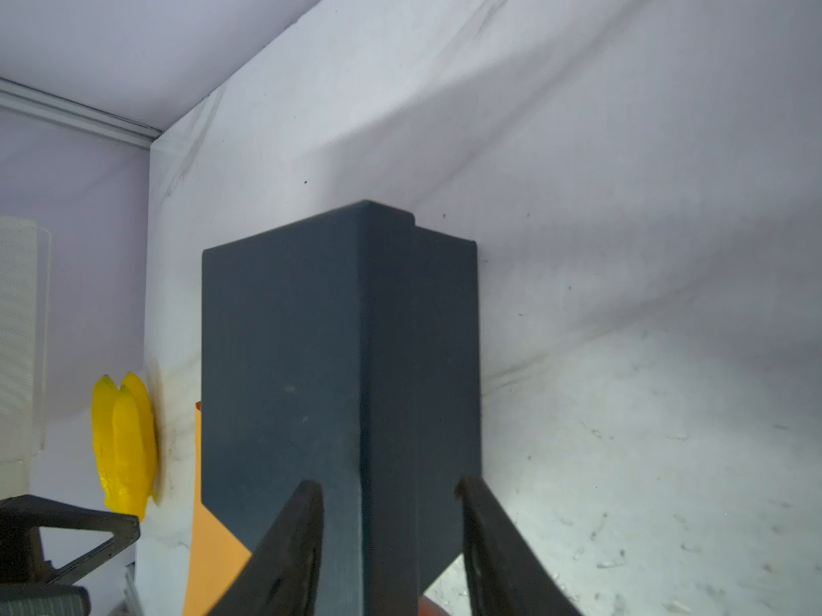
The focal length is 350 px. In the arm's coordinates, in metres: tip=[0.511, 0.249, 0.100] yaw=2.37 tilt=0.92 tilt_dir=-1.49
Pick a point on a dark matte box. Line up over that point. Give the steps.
Dark matte box: pixel (340, 300)
Spot straight below the gripper: (510, 433)
Offset right in the image: about -0.018 m
Offset up in the image: about 0.051 m
Image right, in the arm's axes = (cos(yaw), sin(yaw)) = (cos(2.37), sin(2.37)) = (-0.717, 0.697)
Image up, in the arm's axes = (-sin(yaw), cos(yaw)) = (-0.697, -0.717)
Move = offset right * image right + offset up * image up = -0.018 * (-0.717, 0.697) + 0.051 * (-0.697, -0.717) = (-0.023, -0.049) m
Goal = tip + move = (0.511, 0.249) + (-0.023, -0.049) = (0.488, 0.200) m
Length of the move = sqrt((-0.023)^2 + (-0.049)^2) = 0.054 m
Lined up to begin with (within 0.02 m)? 0.054 >= 0.02, so no
